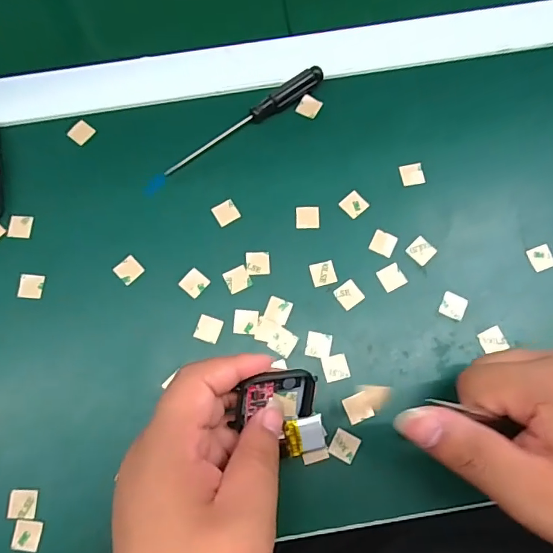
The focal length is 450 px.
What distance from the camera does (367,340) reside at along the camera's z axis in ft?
0.943

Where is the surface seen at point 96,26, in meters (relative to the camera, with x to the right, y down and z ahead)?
(-0.313, -0.435, 0.788)

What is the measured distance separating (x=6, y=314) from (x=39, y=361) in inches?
1.53

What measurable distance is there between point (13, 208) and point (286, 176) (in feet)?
0.628

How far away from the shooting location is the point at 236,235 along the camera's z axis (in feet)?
1.009

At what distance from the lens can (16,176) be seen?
1.057 ft

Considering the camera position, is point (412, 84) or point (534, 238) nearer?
point (534, 238)

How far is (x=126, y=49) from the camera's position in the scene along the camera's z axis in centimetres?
82.5

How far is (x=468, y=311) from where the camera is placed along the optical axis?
0.291 m

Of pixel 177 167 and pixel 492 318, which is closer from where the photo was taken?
pixel 492 318

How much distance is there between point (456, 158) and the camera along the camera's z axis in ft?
1.068

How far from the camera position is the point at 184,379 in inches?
8.42

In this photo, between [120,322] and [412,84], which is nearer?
[120,322]

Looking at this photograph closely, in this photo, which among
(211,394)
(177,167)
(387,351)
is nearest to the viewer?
(211,394)

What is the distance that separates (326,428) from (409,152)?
0.649 ft

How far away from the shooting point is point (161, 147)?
325mm

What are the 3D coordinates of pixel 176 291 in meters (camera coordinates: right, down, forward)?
(-0.065, 0.010, 0.298)

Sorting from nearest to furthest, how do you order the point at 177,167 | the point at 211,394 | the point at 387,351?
the point at 211,394
the point at 387,351
the point at 177,167

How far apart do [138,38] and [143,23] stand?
25 millimetres

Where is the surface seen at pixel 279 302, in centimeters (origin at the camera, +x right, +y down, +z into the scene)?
(0.2, 1.7, 29.4)

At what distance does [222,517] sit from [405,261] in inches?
7.49

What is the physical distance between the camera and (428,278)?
11.74 inches

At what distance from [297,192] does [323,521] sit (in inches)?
8.17
